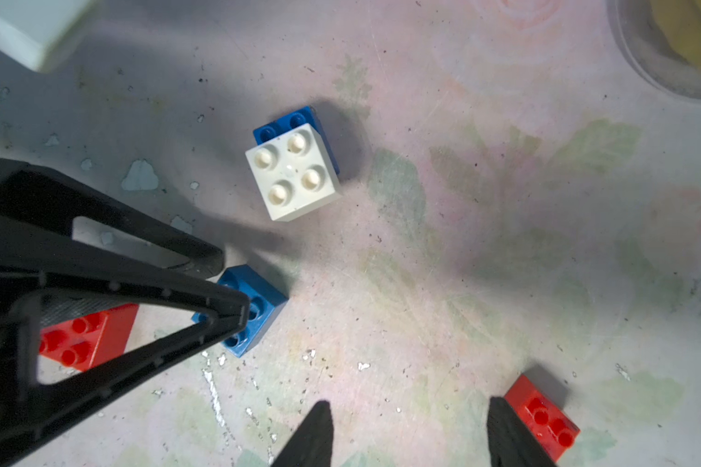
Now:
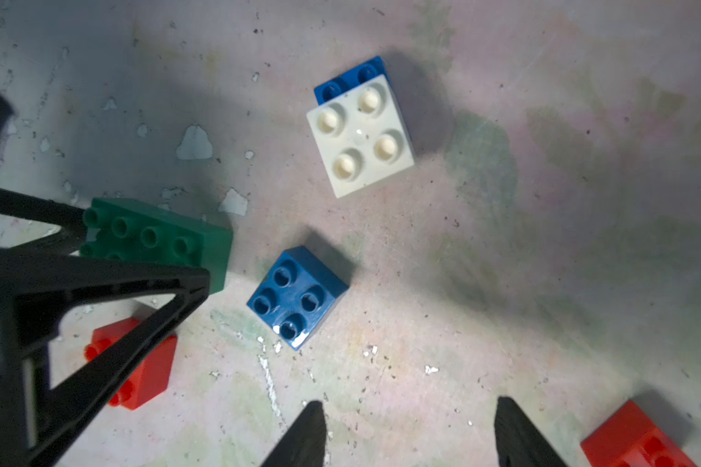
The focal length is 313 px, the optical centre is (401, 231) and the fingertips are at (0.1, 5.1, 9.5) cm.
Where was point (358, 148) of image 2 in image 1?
[289, 180]
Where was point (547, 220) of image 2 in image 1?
[450, 233]
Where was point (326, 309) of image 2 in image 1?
[267, 318]
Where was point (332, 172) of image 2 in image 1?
[267, 199]
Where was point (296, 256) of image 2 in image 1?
[239, 273]
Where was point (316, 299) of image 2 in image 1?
[257, 309]
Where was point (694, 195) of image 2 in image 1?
[553, 211]
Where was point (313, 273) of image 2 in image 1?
[255, 287]
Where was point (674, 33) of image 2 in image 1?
[530, 94]
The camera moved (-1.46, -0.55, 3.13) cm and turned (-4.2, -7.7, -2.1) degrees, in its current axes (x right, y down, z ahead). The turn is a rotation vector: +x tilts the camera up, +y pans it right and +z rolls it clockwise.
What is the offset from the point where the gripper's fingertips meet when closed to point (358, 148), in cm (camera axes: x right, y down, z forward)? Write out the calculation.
Same point in image 1: (289, 180)
Lens distortion: small
With the camera's turn undone = (289, 180) rotated by (4.2, 7.7, 2.1) degrees = (336, 155)
Disparity in x = 336 - 358 = -22 px
Pixels from centre = 336 - 401 = -65 px
Depth = (focal length × move right - pixels from centre × move ahead) / disparity = (313 × (-1.46) - (-65) × 3.13) / (-22) = (-456.98 - (-203.45)) / (-22) = -253.53 / (-22) = 11.5 cm
Right of the camera ≈ -1.6 cm
Down from the camera ≈ -2.8 cm
Offset = (right, down, depth) - fingertips = (-1.6, -2.8, 11.5) - (0.1, 5.1, 9.5) = (-1.7, -7.9, 2.0) cm
Between the fingers? no
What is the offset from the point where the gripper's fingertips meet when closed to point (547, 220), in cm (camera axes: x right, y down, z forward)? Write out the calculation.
Same point in image 1: (450, 233)
Lens distortion: small
With the camera's turn undone = (450, 233) rotated by (4.2, 7.7, 2.1) degrees = (495, 212)
Disparity in x = 495 - 547 = -52 px
Pixels from centre = 495 - 401 = 94 px
Depth = (focal length × move right - pixels from centre × move ahead) / disparity = (313 × (-1.46) - 94 × 3.13) / (-52) = (-456.98 - 294.22) / (-52) = -751.2 / (-52) = 14.4 cm
Right of the camera = (x - centre x) × depth / focal length = (547 - 401) × 14.4 / 313 = 6.7 cm
Down from the camera = (y - centre y) × depth / focal length = (220 - 231) × 14.4 / 313 = -0.5 cm
Offset = (right, down, depth) - fingertips = (6.7, -0.5, 14.4) - (0.1, 5.1, 9.5) = (6.6, -5.6, 4.9) cm
Between the fingers? no
